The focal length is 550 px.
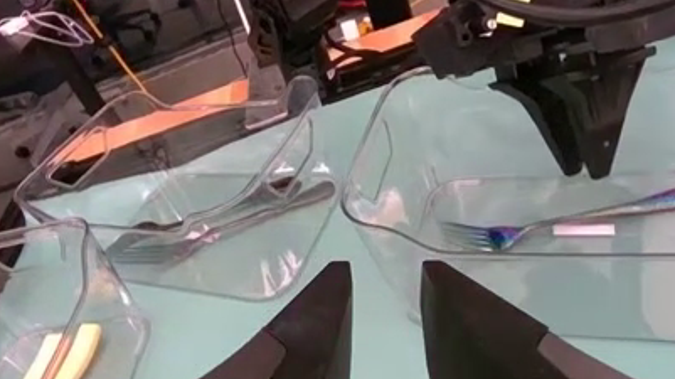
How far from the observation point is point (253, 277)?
1.484 ft

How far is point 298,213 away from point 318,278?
1.307ft

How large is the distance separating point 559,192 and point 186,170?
1.264ft

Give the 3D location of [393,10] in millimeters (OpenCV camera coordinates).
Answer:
(98, -317, 965)

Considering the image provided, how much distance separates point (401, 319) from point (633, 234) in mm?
168

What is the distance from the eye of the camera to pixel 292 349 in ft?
0.224

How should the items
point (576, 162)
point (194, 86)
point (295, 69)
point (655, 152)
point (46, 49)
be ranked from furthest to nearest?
point (194, 86)
point (46, 49)
point (295, 69)
point (655, 152)
point (576, 162)

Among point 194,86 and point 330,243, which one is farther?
point 194,86

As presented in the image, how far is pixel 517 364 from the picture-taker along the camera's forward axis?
0.065m

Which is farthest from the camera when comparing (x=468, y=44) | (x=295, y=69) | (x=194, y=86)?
(x=194, y=86)

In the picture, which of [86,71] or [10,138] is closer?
[86,71]

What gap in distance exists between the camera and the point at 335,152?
54.2 cm

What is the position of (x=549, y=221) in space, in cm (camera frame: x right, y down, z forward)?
(15.6, 2.4, 40.2)

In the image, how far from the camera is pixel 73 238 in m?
0.418

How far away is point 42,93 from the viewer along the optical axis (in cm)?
245.3

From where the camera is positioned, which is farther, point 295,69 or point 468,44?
point 295,69

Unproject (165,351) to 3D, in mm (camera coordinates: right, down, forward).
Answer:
(-133, 125, 420)

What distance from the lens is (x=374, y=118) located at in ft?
1.262

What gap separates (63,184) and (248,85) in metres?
0.250

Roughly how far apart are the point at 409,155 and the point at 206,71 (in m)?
2.727

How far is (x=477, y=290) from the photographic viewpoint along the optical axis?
9.0 centimetres

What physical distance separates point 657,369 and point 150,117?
62.3 cm

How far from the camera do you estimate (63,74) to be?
2.045 meters
